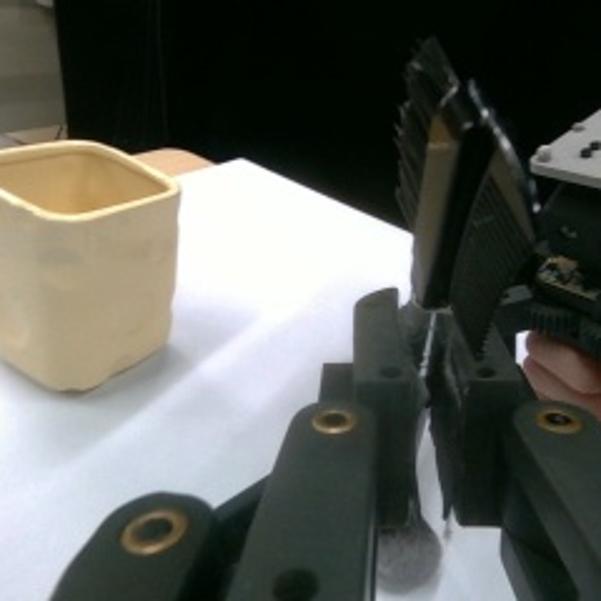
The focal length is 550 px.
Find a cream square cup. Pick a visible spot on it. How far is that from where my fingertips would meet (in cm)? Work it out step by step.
Where the fingertips would meet: pixel (410, 337), depth ~ 11.4 cm
Cream square cup: pixel (36, 259), depth ~ 24.1 cm
Forward = object depth - fingertip depth = 24.1 - 11.4 = 12.7 cm
Right of the fingertips ~ -15.6 cm
Down from the fingertips ~ -2.6 cm
Total distance = sqrt(forward**2 + right**2 + down**2) = sqrt(12.7**2 + (-15.6)**2 + (-2.6)**2) = 20.3 cm
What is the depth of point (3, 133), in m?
1.486
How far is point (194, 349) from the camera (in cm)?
34.7
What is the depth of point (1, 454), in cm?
25.2
